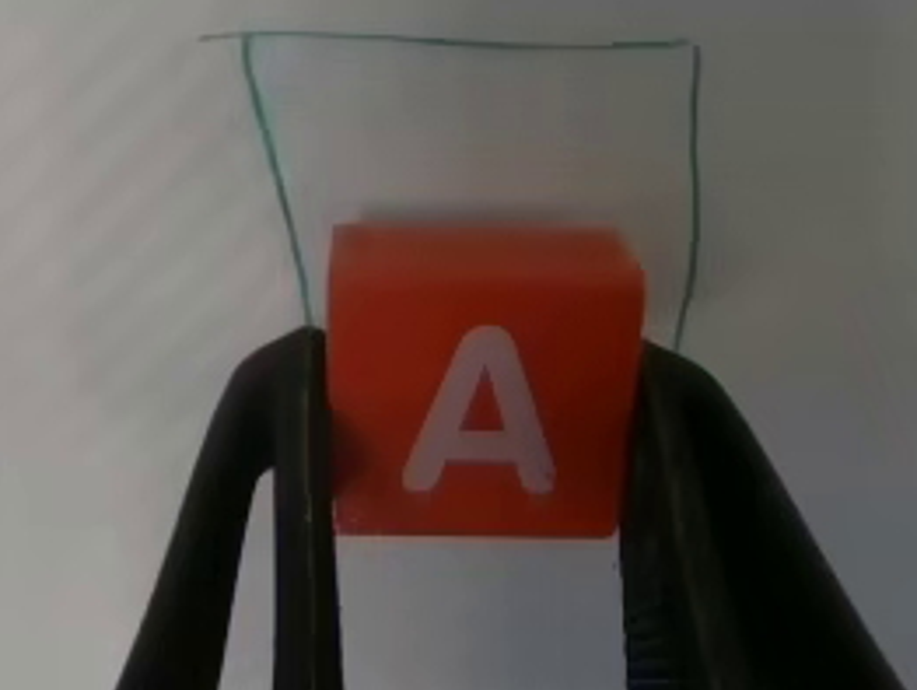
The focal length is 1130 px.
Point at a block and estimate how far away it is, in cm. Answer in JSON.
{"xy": [481, 320], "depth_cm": 10.5}
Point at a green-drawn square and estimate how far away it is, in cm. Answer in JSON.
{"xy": [460, 50], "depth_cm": 11.9}
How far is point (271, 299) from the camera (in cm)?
13.1
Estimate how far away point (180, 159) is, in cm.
12.5
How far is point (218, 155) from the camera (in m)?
0.124
